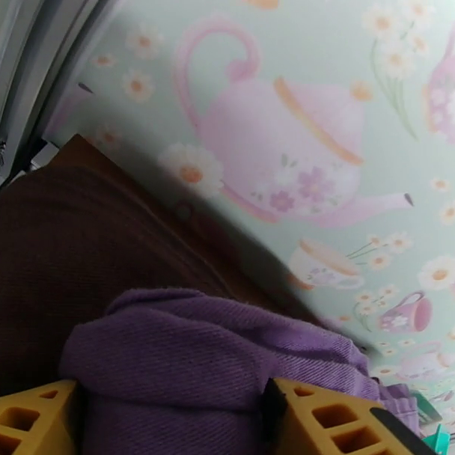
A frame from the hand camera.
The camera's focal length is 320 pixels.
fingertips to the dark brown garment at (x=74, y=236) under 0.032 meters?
No
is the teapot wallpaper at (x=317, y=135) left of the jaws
No
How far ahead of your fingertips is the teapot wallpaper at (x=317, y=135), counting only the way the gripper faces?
7.4 centimeters along the approach axis.
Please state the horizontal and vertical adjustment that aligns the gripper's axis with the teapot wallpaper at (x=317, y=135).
It's 5.9 centimeters to the right and 6.7 centimeters up.
